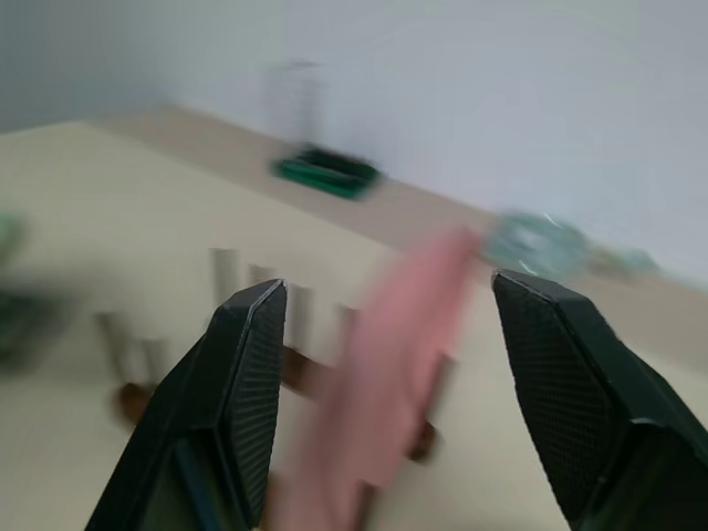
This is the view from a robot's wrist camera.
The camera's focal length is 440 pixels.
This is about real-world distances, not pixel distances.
Now find how far the spot at (220,107) is from the spot at (510,355). -> ~34.1 in
What's the distance to the spot at (551,370) from the camera position? -> ~2.9 in
Would the spot at (220,107) be more than 20 in from the camera in this shot? Answer yes or no. -> Yes
How far back from the lens is the spot at (197,113)? -> ~34.4 in
What's the camera depth reading for the spot at (510,355)? -> ~3.7 in
What is the direct line distance between the spot at (545,376) and the spot at (551,370)? -> ~0.1 in
